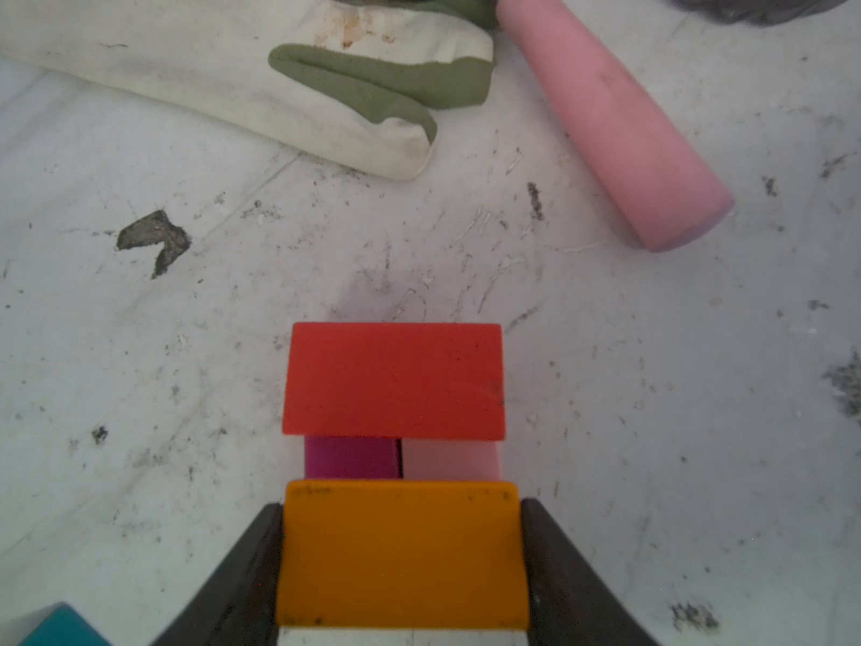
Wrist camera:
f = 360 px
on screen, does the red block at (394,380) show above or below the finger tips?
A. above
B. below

A. above

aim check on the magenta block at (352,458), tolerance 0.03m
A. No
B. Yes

B. Yes

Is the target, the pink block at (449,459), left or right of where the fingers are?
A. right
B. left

A. right

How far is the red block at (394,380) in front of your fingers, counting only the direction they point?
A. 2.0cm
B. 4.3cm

A. 2.0cm

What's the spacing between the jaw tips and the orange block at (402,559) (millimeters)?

11mm

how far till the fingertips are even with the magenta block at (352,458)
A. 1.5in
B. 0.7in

B. 0.7in

